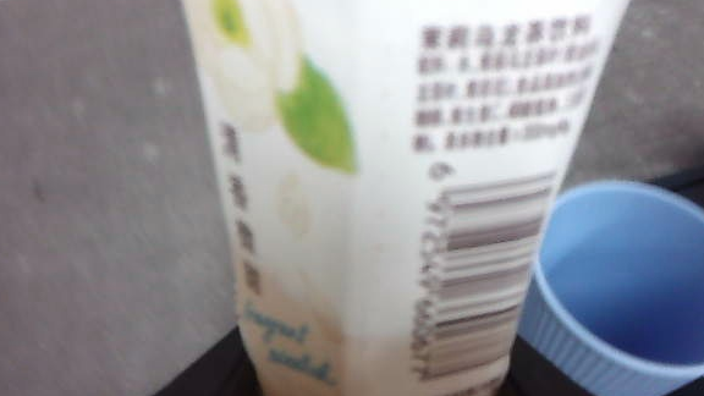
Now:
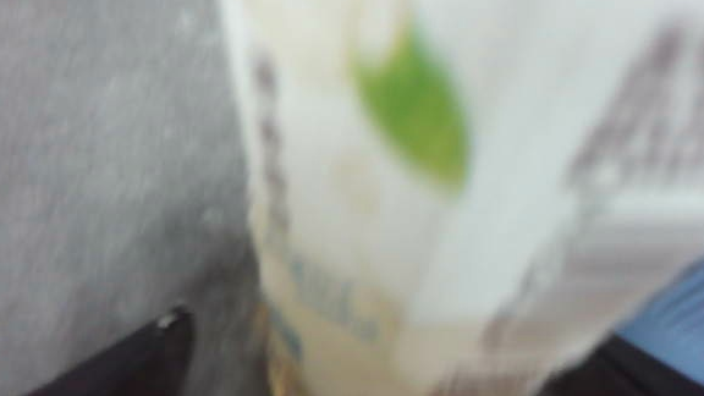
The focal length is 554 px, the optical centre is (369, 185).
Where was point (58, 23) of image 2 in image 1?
[136, 227]
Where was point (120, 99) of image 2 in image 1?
[187, 278]
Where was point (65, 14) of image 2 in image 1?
[140, 219]
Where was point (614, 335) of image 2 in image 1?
on the gripper
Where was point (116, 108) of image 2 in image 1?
[185, 285]
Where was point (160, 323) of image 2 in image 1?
on the gripper
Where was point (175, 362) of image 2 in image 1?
on the gripper
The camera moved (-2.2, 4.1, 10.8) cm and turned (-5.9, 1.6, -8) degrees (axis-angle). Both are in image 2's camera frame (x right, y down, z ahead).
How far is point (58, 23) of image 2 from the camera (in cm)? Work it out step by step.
Match in image 1: (136, 227)
Lens distortion: small
Corrected for the turn = (136, 227) rotated by (5.9, -1.6, 8) degrees = (118, 136)
Disparity in y = 136 − 23 = 113 px
Pixels from centre = 136 − 185 = -49 px
Depth = (focal length × move down − pixels from centre × move ahead) ÷ disparity = (554 × 4.1 − (-49) × 10.8) ÷ 113 = (2271.4 − (-529.2)) ÷ 113 = 2800.6 ÷ 113 = 24.8 cm
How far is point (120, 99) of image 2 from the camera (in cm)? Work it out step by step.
Match in image 1: (187, 278)
Lens distortion: small
Corrected for the turn = (187, 278) rotated by (5.9, -1.6, 8) degrees = (164, 194)
Disparity in y = 194 − 99 = 95 px
Pixels from centre = 194 − 185 = 9 px
Depth = (focal length × move down − pixels from centre × move ahead) ÷ disparity = (554 × 4.1 − 9 × 10.8) ÷ 95 = (2271.4 − 97.2) ÷ 95 = 2174.2 ÷ 95 = 22.9 cm
